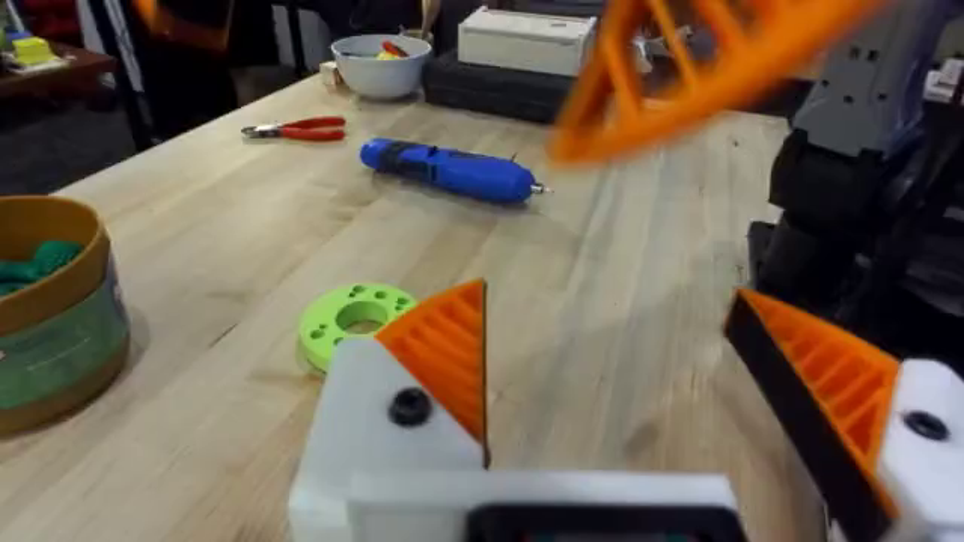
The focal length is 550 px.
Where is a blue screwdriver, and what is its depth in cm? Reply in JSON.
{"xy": [454, 169], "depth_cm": 58.2}
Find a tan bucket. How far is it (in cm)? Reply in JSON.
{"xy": [53, 307], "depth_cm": 30.4}
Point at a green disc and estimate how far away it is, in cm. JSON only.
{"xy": [354, 322], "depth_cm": 41.9}
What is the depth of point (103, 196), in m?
0.576
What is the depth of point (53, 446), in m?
0.326
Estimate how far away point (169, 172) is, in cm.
62.8
